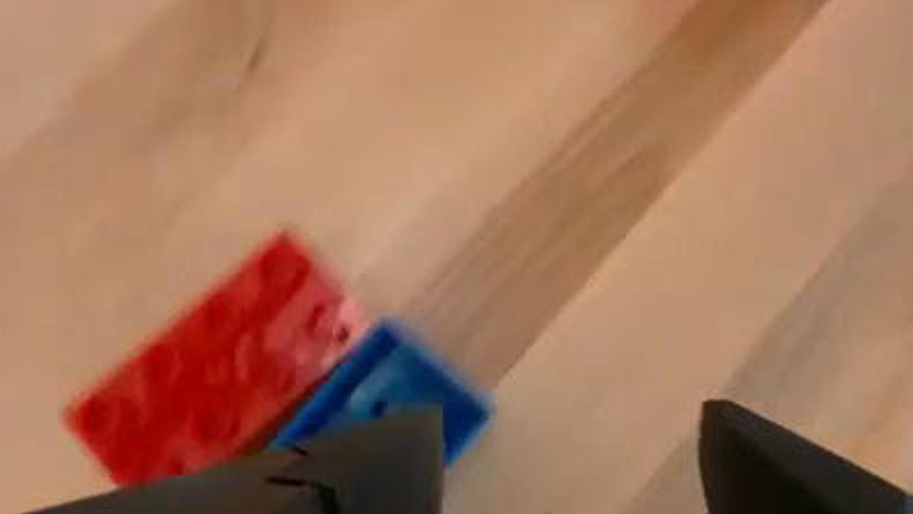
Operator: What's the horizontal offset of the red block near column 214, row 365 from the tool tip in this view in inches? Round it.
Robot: For the fingers to line up with the red block near column 214, row 365, the hand should shift 3 inches to the left.
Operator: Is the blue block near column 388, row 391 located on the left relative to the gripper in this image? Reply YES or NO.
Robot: YES
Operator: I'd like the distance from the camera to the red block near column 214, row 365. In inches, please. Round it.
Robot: The camera sees the red block near column 214, row 365 at a depth of 6 inches.
